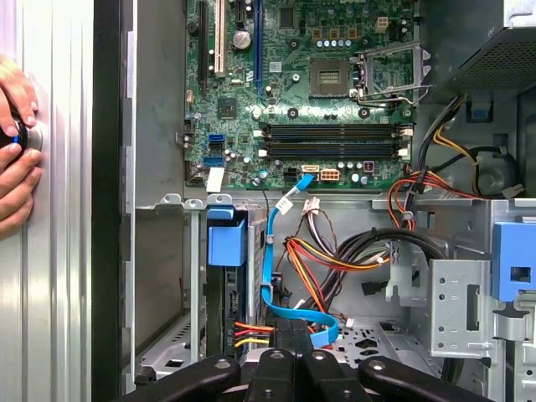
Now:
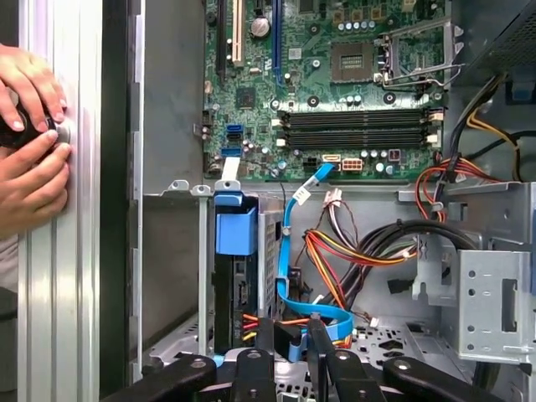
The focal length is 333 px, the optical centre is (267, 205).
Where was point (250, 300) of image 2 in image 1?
[239, 308]
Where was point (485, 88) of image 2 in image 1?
[449, 107]
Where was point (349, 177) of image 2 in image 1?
[326, 187]
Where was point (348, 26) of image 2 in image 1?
[326, 43]
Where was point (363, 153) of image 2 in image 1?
[340, 164]
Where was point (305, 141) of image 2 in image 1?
[285, 151]
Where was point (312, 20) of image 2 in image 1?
[292, 35]
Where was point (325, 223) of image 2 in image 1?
[304, 230]
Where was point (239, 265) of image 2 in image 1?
[230, 275]
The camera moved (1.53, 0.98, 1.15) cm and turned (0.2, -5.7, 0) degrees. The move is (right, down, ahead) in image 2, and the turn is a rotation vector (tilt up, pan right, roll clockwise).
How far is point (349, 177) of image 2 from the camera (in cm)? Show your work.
In image 1: (326, 187)
Lens distortion: small
With the camera's turn undone = (326, 187) rotated by (-0.2, 5.7, 0) degrees = (361, 188)
Shift in x = 361 − 349 = 12 px
Pixels from centre = 361 − 267 = 94 px
Depth = (focal length × move right − pixels from centre × move ahead) ÷ shift = (333 × 1.53 − 94 × 1.15) ÷ 12 = (509.49 − 108.1) ÷ 12 = 401.39 ÷ 12 = 33.4 cm
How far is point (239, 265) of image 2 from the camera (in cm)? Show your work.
In image 1: (230, 275)
Lens distortion: small
With the camera's turn undone = (230, 275) rotated by (-0.2, 5.7, 0) degrees = (263, 276)
Shift in x = 263 − 239 = 24 px
Pixels from centre = 263 − 267 = -4 px
Depth = (focal length × move right − pixels from centre × move ahead) ÷ shift = (333 × 1.53 − (-4) × 1.15) ÷ 24 = (509.49 − (-4.6)) ÷ 24 = 514.09 ÷ 24 = 21.4 cm
